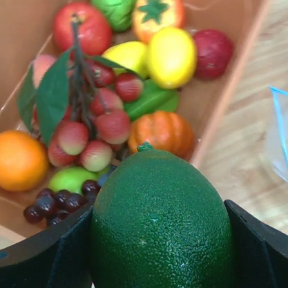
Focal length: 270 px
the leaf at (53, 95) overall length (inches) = 3.0
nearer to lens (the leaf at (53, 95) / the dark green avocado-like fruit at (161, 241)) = dark green avocado-like fruit
